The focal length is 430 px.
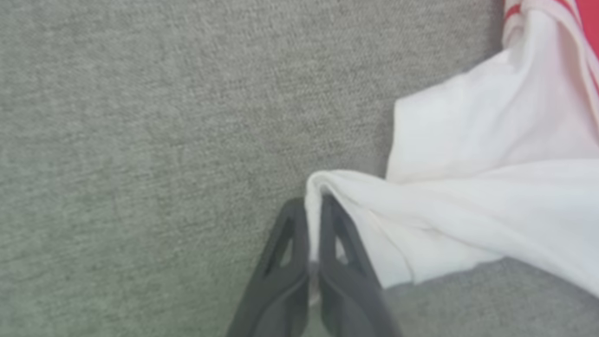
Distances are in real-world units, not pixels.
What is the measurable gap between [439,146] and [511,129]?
0.021 m

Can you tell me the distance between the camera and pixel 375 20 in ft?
0.409

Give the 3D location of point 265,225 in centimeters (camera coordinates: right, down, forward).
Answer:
(-0.8, 1.4, 10.7)

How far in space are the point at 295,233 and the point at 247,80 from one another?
4.7 cm

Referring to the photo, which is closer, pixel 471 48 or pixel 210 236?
pixel 210 236

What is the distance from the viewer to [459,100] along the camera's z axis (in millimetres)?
111

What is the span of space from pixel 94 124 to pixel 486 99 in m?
0.101

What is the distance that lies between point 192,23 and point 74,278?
0.231 feet

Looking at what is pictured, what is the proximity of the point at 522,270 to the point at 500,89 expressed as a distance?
52 millimetres

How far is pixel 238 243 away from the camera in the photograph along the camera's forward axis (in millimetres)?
105

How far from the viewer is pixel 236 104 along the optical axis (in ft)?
0.372

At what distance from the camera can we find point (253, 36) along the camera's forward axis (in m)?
0.118

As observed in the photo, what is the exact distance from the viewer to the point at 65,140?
0.106 m

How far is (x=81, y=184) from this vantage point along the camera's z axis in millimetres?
104

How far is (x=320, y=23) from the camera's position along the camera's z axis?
0.122 metres

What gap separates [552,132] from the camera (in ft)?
0.381

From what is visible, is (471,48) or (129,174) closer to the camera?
(129,174)

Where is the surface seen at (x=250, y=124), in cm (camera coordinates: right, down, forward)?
(-1.3, -1.2, 11.3)

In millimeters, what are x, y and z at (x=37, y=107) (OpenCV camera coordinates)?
(-63, -15, 107)
